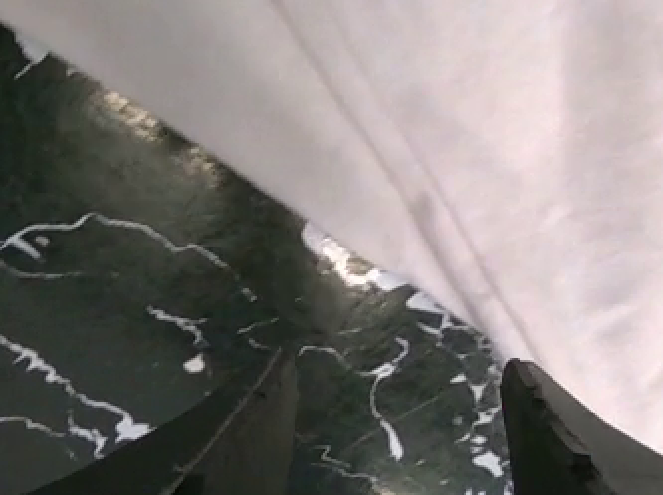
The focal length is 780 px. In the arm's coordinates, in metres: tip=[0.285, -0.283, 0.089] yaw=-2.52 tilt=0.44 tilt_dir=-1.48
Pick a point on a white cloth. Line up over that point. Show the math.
White cloth: pixel (608, 62)
Where the gripper would land: (343, 234)
Gap right in the image ≈ 0.066 m
Gap up in the image ≈ 0.045 m
Image right, in the arm's axes = (cos(yaw), sin(yaw)) = (cos(-2.52), sin(-2.52)) = (-0.813, -0.582)
Image up, in the arm's axes = (-sin(yaw), cos(yaw)) = (0.582, -0.813)
Move = gap right · image right + gap up · image up = 0.066 · (-0.813, -0.582) + 0.045 · (0.582, -0.813) = (-0.027, -0.075) m
Target = tip + move = (0.285, -0.283) + (-0.027, -0.075) = (0.258, -0.358) m
Length of the move = √((-0.027)² + (-0.075)²) = 0.080 m
Lined up already (within 0.02 m)? 0.080 ≥ 0.02, so no
